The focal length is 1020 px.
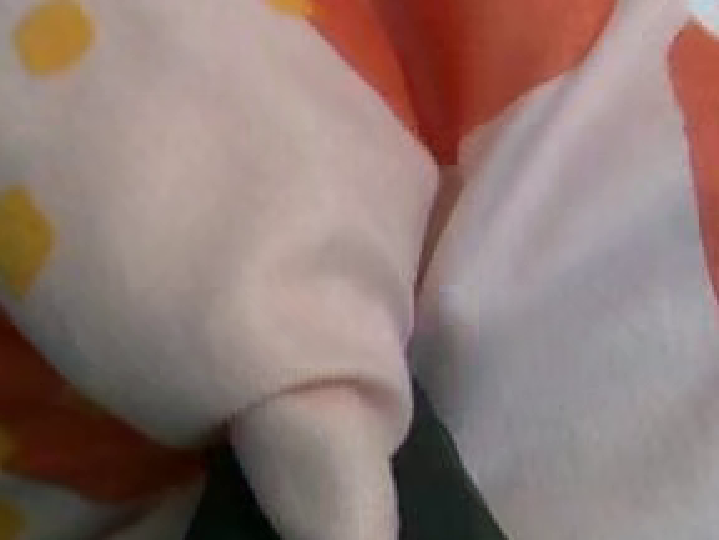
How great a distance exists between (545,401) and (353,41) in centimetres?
3.8

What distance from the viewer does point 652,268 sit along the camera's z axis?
0.103 metres

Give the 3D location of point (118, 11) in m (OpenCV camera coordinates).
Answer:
(-0.020, -0.021, 0.081)

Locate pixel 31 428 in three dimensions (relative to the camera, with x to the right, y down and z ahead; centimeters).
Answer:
(-3.4, 1.7, 10.4)

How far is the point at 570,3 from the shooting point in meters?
0.102

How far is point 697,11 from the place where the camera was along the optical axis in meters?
0.116

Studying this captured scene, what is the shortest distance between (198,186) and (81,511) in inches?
1.89

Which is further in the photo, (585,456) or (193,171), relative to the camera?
(585,456)

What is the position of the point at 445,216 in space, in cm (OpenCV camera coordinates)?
(0.8, -0.5, 10.0)

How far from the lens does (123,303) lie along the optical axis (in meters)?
0.074

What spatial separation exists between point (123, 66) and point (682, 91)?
0.061 metres

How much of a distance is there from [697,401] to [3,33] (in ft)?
0.236

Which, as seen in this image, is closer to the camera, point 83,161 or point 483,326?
point 83,161

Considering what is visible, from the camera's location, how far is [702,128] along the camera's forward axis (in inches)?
4.27

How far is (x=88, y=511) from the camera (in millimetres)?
106

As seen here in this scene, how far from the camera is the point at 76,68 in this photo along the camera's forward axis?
80 millimetres

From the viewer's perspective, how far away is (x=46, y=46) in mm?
81

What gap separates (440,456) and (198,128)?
0.031 m

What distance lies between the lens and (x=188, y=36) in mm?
81

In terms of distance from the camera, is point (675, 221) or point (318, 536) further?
point (675, 221)
